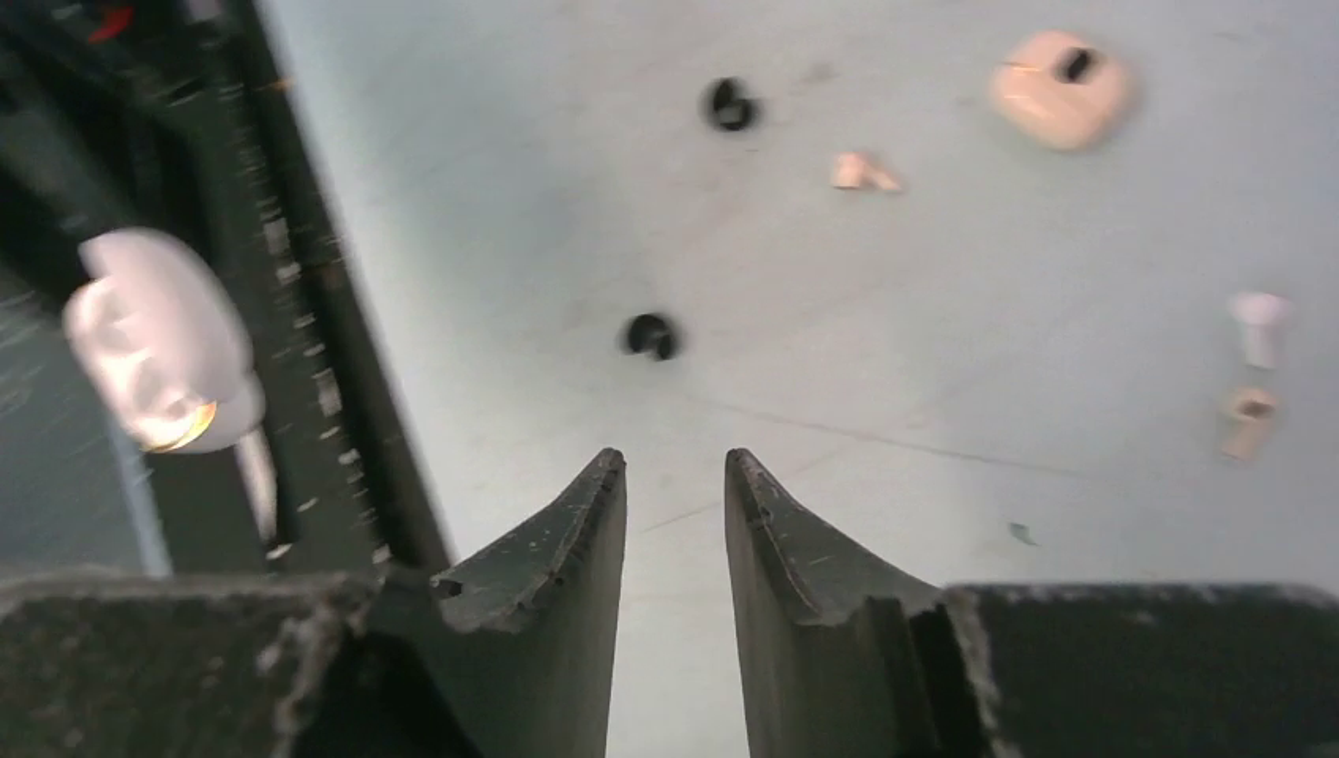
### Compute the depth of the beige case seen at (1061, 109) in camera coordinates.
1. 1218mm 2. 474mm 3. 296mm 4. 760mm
3. 296mm

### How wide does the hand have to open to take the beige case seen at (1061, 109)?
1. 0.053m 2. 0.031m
1. 0.053m

